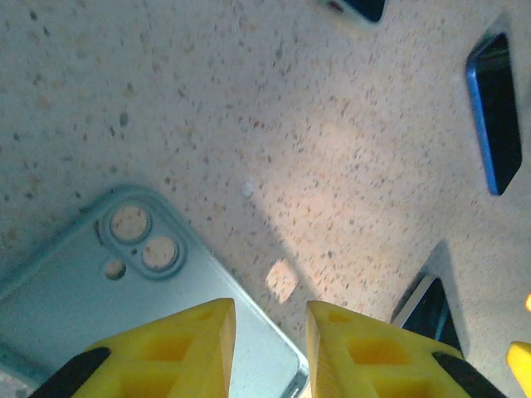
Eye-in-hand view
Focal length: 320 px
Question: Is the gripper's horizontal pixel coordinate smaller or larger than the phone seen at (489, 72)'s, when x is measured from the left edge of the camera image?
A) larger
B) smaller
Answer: B

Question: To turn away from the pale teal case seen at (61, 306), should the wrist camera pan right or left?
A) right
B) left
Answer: A

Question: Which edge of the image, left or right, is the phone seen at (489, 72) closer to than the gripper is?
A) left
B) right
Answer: B

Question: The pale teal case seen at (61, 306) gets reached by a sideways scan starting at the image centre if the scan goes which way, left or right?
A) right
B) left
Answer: B

